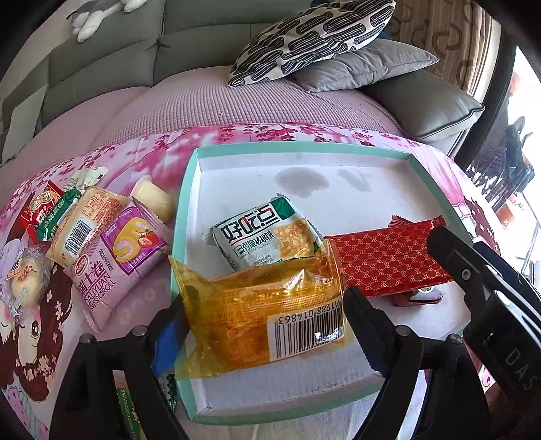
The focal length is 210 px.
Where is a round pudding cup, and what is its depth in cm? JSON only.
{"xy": [150, 201], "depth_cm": 16.1}
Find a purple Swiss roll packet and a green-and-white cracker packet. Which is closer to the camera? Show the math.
Purple Swiss roll packet: pixel (115, 261), depth ~ 11.8 cm
Green-and-white cracker packet: pixel (267, 237), depth ~ 14.1 cm
Depths: 11.8 < 14.1
Closer: purple Swiss roll packet
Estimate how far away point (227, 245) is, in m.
0.137
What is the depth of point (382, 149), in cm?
23.0
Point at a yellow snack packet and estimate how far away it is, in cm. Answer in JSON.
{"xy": [264, 305], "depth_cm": 9.3}
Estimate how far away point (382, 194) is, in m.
0.217
